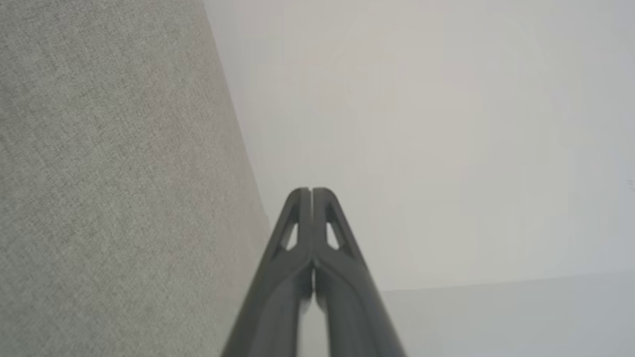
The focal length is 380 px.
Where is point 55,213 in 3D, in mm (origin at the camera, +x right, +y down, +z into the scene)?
(-120, 16, 176)

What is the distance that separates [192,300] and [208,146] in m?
0.123

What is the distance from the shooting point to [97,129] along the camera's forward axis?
20.1 cm

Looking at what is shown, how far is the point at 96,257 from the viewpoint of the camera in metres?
0.199

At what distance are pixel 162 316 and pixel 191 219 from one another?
69 millimetres

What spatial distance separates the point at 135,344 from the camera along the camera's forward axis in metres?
0.226

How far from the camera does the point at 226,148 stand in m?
0.369

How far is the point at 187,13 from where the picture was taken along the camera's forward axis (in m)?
0.320

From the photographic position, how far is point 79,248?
7.43 inches

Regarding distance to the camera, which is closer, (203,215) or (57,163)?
(57,163)

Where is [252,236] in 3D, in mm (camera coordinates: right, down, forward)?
(-70, 61, 415)

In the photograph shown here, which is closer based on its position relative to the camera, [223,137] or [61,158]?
[61,158]

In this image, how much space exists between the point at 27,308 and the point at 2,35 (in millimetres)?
114

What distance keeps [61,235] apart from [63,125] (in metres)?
0.051

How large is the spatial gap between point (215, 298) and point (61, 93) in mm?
202

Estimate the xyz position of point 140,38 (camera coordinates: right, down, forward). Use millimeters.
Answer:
(-117, -92, 243)

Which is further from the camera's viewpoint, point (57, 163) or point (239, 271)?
point (239, 271)

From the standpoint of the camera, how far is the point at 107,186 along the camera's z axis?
0.680ft

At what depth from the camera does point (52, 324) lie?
0.574 ft

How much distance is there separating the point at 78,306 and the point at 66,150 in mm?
75

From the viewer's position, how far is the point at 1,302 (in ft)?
0.501
